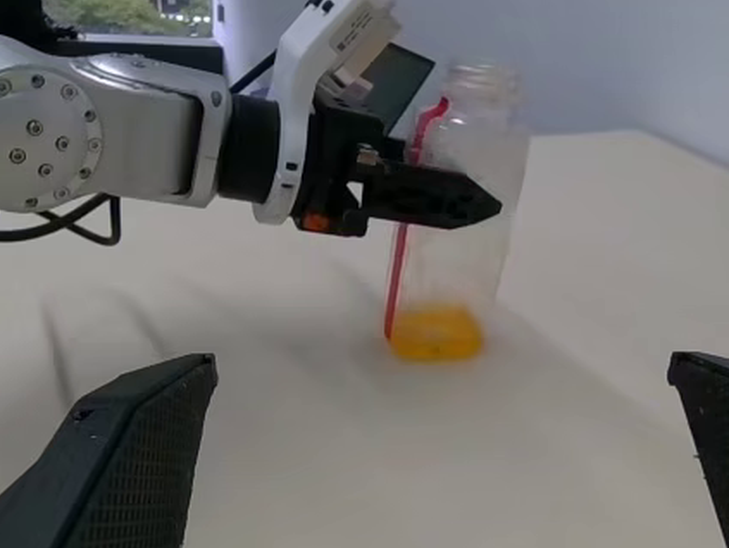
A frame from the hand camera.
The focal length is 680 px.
Q1. Is pixel (0, 383) further away from the camera than pixel (166, 393)? True or false?
A1. True

Q2. I'd like to know the distance between pixel (168, 402) and pixel (333, 447). A rough figure will do.
A2. 9 inches

Q3. How far from the camera would you say pixel (40, 149) is? A rough figure will do.
A3. 11 inches

Q4. How far from pixel (12, 376) is pixel (62, 150)? A rough figure will do.
A4. 5 inches

Q5. Compute the depth of pixel (12, 376) in camera coordinates. A rough figure will do.
A5. 13 inches

Q6. Depth to pixel (168, 402), please. A rough figure will do.
A6. 3 inches

